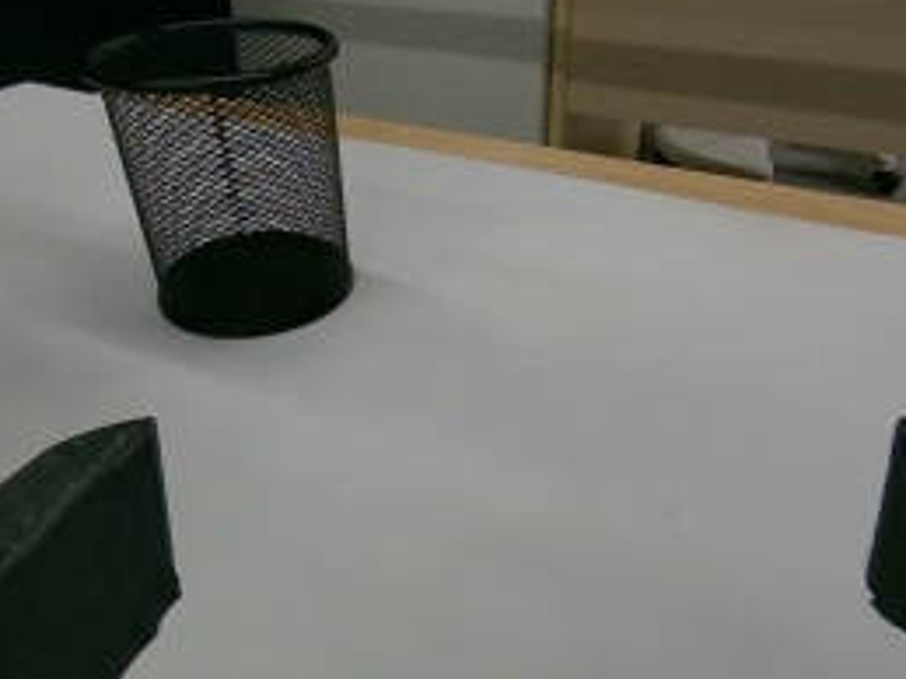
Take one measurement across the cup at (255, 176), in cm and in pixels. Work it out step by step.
Physical span ≈ 7.5 cm
Endpoints: (131, 185), (340, 171)
Span in the image = √((340 − 131)² + (185 − 171)²) = 209 px
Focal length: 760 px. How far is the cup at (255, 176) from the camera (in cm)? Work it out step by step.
Distance = focal length × physical span / span in the image = 760 × 7.5 / 209 = 27.3 cm
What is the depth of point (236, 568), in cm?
20.4
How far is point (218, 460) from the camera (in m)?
0.239
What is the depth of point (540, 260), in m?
0.343
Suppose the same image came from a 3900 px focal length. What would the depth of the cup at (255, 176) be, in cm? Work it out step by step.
Distance = focal length × physical span / span in the image = 3900 × 7.5 / 209 = 140.0 cm
